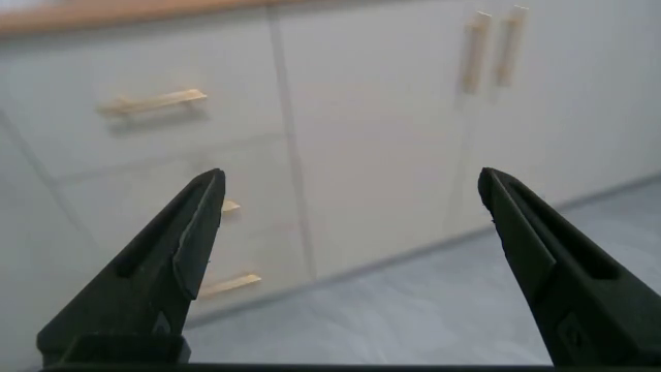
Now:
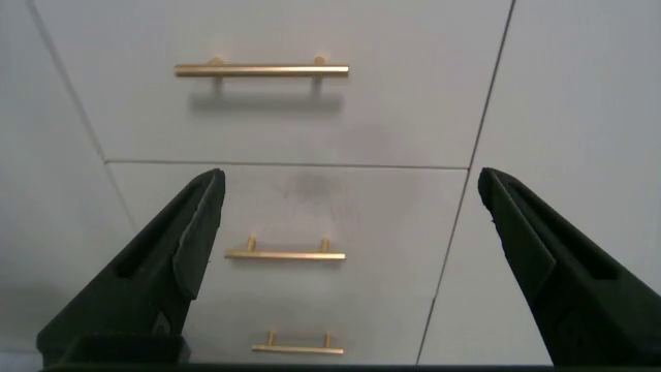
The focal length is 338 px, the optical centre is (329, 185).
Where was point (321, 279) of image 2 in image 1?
[225, 232]
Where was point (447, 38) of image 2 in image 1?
[252, 70]
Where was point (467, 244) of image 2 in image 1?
[308, 182]
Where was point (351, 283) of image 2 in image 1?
[246, 229]
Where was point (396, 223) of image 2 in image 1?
[261, 179]
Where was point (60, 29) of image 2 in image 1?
[15, 100]
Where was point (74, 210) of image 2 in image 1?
[26, 227]
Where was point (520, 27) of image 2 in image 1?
[286, 60]
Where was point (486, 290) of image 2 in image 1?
[332, 211]
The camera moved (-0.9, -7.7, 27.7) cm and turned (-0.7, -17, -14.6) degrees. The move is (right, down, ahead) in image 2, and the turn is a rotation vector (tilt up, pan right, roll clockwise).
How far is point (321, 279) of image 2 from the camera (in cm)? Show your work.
In image 1: (225, 232)
Lens distortion: small
Corrected for the turn = (225, 232) rotated by (0.7, 17, 14.6) degrees = (320, 212)
Parallax in y = 212 − 279 = -67 px
Pixels from centre = 212 − 185 = 27 px
Depth = (focal length × move down − pixels from centre × move ahead) / parallax = (338 × (-7.7) − 27 × 27.7) / (-67) = (-2602.6 − 747.9) / (-67) = -3350.5 / (-67) = 50.0 cm
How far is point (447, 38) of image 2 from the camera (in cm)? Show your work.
In image 1: (252, 70)
Lens distortion: small
Corrected for the turn = (252, 70) rotated by (0.7, 17, 14.6) degrees = (384, 64)
Parallax in x = 384 − 447 = -63 px
Pixels from centre = 384 − 329 = 55 px
Depth = (focal length × move right − pixels from centre × move ahead) / parallax = (338 × (-0.9) − 55 × 27.7) / (-63) = (-304.2 − 1523.5) / (-63) = -1827.7 / (-63) = 29.0 cm
